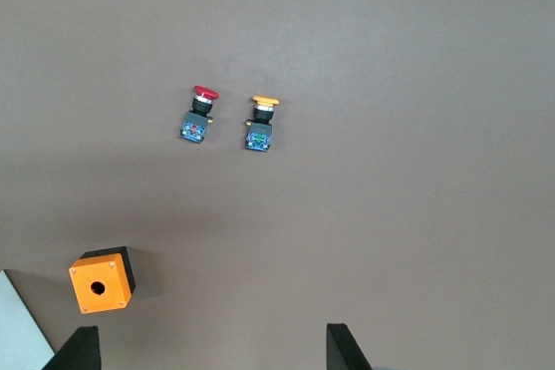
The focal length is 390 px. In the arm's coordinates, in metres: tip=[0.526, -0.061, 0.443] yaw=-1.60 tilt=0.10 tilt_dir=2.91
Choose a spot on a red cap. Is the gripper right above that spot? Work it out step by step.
Red cap: at (203, 92)
Spot straight below the gripper: (234, 166)
Error right in the picture ≈ -0.042 m
Error up in the picture ≈ 0.113 m
Picture right, in the arm's axes = (cos(yaw), sin(yaw)) = (cos(-1.60), sin(-1.60)) = (-0.029, -1.000)
Picture up, in the arm's axes = (-sin(yaw), cos(yaw)) = (1.000, -0.029)
Move = error right × picture right + error up × picture up = -0.042 × (-0.029, -1.000) + 0.113 × (1.000, -0.029) = (0.114, 0.039) m
Target = tip + move = (0.526, -0.061) + (0.114, 0.039) = (0.640, -0.022) m
Distance to move = √(0.114² + 0.039²) = 0.120 m
Lined up (within 0.02 m)? 0.120 ≥ 0.02, so no
